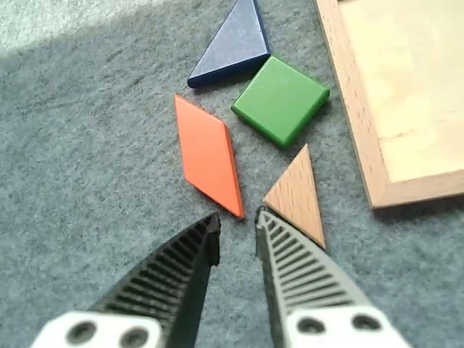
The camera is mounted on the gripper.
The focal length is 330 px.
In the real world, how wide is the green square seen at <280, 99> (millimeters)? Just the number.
36

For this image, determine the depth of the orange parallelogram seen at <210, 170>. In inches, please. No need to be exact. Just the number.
6

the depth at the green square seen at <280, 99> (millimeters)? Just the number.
160

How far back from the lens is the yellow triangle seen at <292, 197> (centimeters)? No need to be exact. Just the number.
15

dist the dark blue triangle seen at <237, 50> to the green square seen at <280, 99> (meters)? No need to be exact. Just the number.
0.04

